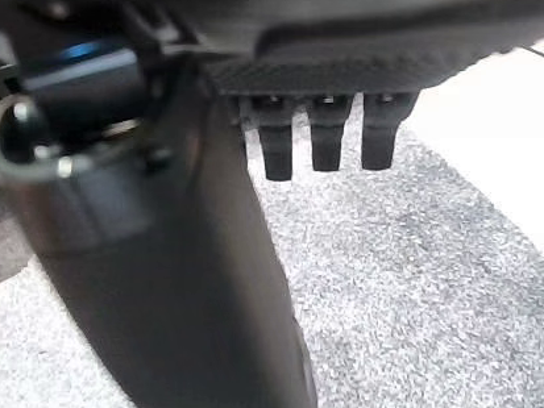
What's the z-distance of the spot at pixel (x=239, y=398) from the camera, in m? 0.086 m.
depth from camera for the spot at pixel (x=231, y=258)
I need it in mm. 76 mm.
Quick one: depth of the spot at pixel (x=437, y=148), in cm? 62.4 cm.
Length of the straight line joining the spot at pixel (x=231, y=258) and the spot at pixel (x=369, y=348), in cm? 40.8 cm.
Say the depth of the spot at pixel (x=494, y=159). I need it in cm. 59.8 cm.
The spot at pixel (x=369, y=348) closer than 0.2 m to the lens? No.
